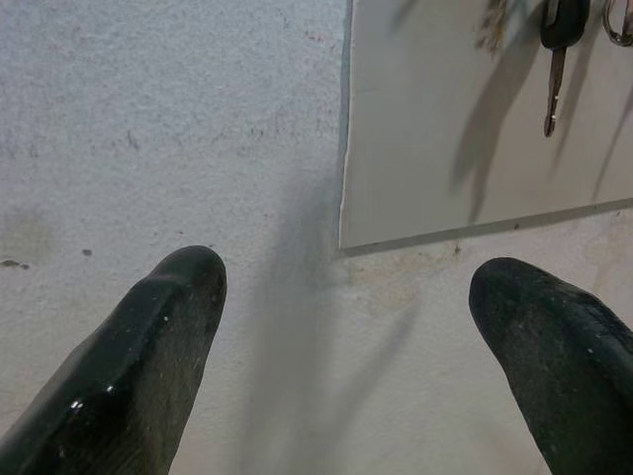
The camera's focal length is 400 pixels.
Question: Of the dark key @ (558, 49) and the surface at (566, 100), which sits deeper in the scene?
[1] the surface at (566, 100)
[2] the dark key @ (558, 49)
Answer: 1

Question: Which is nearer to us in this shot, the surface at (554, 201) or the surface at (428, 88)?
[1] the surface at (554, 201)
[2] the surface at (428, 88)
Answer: 2

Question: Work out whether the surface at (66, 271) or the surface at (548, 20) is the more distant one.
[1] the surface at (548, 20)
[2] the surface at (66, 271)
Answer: 1

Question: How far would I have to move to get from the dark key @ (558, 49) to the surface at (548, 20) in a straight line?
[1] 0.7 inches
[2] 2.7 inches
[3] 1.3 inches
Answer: 1

